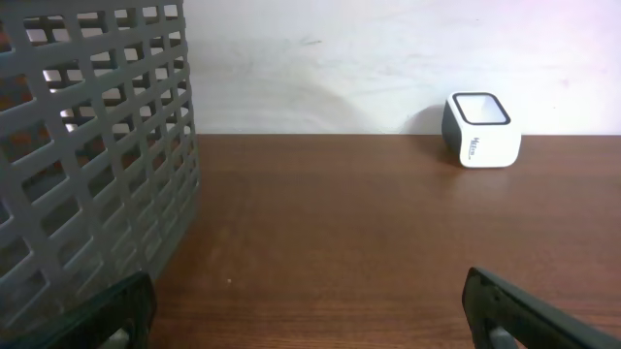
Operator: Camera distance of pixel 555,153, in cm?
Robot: That's 52.8 centimetres.
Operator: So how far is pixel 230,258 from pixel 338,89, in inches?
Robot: roughly 15.1 inches
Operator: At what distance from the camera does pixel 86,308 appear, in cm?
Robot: Approximately 6.9 centimetres.
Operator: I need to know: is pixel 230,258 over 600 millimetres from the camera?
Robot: no
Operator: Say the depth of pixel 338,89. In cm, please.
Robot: I'd estimate 59.4 centimetres.
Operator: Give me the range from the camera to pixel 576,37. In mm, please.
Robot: Close to 517 millimetres.
